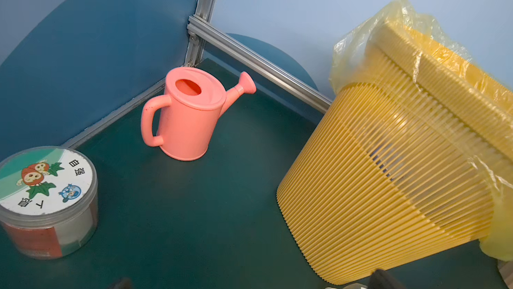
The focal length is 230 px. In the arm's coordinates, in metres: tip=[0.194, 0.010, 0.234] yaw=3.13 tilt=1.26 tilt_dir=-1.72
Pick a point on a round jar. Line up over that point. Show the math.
Round jar: pixel (40, 203)
Spot straight below the gripper: below the picture
Offset right in the picture ~ -0.135 m
Offset up in the picture ~ 0.086 m
Picture right, in the arm's axes = (cos(yaw), sin(yaw)) = (cos(3.13), sin(3.13)) = (-1.000, 0.012)
Picture up, in the arm's axes = (-sin(yaw), cos(yaw)) = (-0.012, -1.000)
Move = offset right * picture right + offset up * picture up = -0.135 * (-1.000, 0.012) + 0.086 * (-0.012, -1.000) = (0.134, -0.088) m
Target = tip + move = (0.194, 0.010) + (0.134, -0.088) = (0.328, -0.078) m
Length of the move = sqrt(0.134**2 + (-0.088)**2) = 0.160 m
Lined up before the move (within 0.02 m)? 0.160 >= 0.02, so no
